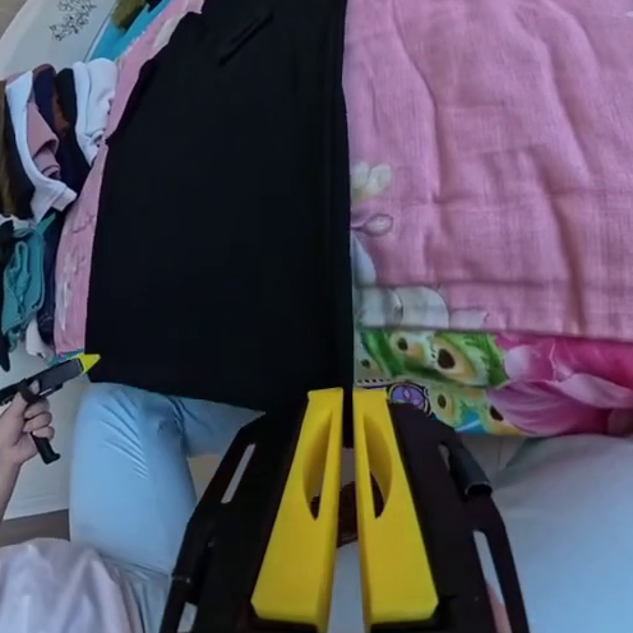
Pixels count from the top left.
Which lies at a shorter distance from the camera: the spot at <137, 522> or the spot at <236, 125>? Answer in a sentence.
Looking at the spot at <137, 522> and the spot at <236, 125>, the camera sits closer to the spot at <236, 125>.
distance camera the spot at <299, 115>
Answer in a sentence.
The camera's distance to the spot at <299, 115> comes out to 239 millimetres.
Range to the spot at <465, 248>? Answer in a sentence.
Seen from the camera, the spot at <465, 248> lies at a depth of 170 millimetres.
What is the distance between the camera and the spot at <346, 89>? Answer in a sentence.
Measured from the camera, the spot at <346, 89> is 230 millimetres away.
